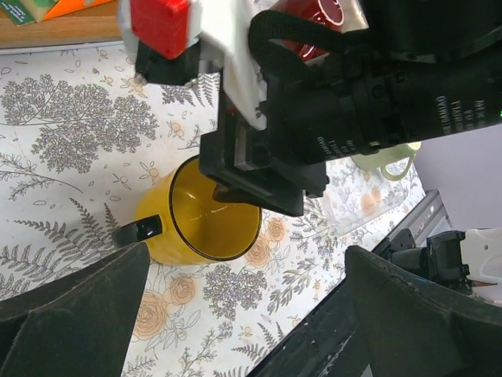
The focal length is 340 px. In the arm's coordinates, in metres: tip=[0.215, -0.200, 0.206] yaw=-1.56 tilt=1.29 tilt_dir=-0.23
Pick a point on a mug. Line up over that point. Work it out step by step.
Mug: at (189, 229)
Spot straight below the gripper: (106, 286)
Gap right in the image ~ 0.072 m
Gap up in the image ~ 0.061 m
Image right, in the arm's axes = (cos(yaw), sin(yaw)) = (cos(-1.56), sin(-1.56)) = (0.011, -1.000)
Image up, in the arm's axes = (-sin(yaw), cos(yaw)) = (1.000, 0.011)
Move = gap right * image right + gap up * image up = 0.072 * (0.011, -1.000) + 0.061 * (1.000, 0.011) = (0.062, -0.071) m
Target = tip + move = (0.215, -0.200) + (0.062, -0.071) = (0.277, -0.271) m
Distance to move = sqrt(0.062**2 + (-0.071)**2) = 0.094 m
Already lined up (within 0.02 m)? 0.094 >= 0.02, so no
